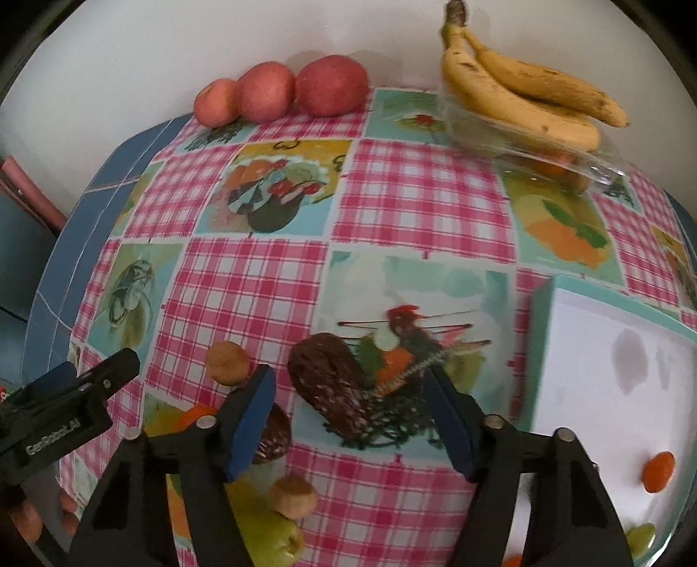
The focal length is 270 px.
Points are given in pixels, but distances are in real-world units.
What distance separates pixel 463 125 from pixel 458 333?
0.153 m

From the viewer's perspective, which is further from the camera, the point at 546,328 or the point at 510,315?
the point at 510,315

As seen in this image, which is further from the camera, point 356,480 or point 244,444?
point 356,480

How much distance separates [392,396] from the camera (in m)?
0.136

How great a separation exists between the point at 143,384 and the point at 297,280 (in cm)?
14.6

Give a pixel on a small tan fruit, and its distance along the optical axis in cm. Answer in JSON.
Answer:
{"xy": [227, 362], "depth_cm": 13.4}

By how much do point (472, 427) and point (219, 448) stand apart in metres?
0.077

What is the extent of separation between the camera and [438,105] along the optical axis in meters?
0.231

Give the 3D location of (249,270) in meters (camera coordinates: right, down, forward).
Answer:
(-0.066, -0.020, 0.173)

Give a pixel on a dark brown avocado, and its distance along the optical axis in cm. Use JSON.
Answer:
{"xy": [329, 390], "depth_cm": 11.7}

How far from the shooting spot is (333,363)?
119 millimetres

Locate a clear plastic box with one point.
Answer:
(553,161)

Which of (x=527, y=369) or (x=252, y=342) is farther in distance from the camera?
(x=252, y=342)

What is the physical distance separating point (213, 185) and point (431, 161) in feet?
0.642

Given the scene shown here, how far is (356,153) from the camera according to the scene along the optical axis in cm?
20.3

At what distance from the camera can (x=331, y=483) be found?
121mm

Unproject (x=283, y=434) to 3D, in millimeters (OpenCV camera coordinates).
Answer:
(-31, 65, 115)

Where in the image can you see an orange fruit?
(658, 470)

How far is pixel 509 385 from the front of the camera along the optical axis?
5.04 inches

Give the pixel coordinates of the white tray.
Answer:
(579, 357)

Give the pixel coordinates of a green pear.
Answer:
(270,532)

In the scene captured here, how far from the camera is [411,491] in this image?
11.4cm

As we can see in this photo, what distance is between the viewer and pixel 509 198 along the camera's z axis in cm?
16.9
